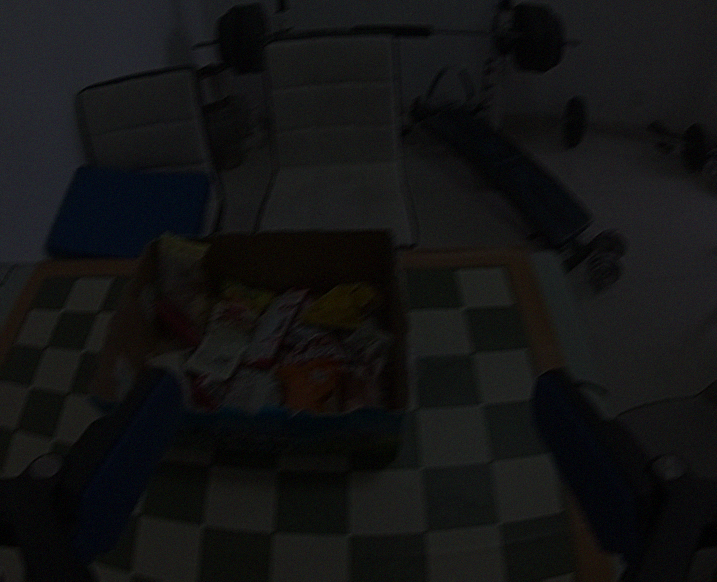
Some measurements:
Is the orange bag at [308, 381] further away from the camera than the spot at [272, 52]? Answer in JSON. {"answer": false}
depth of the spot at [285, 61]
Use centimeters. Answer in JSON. {"answer_cm": 129.7}
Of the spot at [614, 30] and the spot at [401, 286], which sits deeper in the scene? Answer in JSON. {"answer": "spot at [614, 30]"}
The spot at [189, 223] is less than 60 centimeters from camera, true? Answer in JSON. {"answer": false}
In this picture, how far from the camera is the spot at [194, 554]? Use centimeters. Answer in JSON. {"answer_cm": 42.8}
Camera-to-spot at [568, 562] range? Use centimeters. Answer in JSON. {"answer_cm": 40.7}
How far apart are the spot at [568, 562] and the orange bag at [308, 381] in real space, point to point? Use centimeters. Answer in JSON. {"answer_cm": 39.0}
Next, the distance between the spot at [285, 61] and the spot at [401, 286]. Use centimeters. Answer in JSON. {"answer_cm": 108.6}
